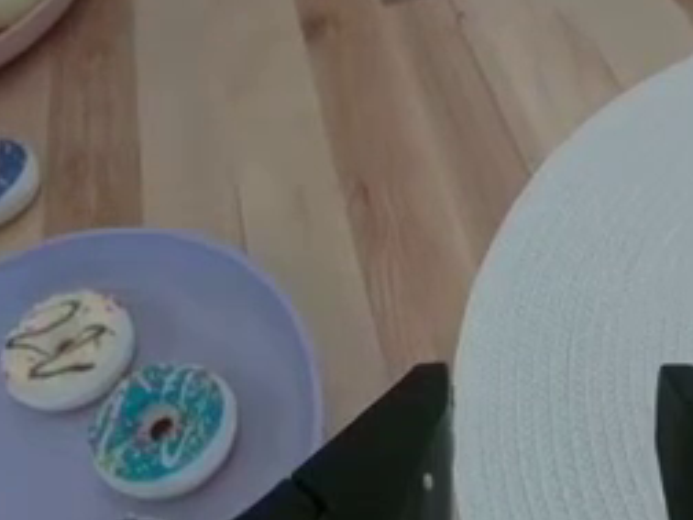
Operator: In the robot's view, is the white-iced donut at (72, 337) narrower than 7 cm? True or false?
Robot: true
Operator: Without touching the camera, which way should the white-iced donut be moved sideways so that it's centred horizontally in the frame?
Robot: right
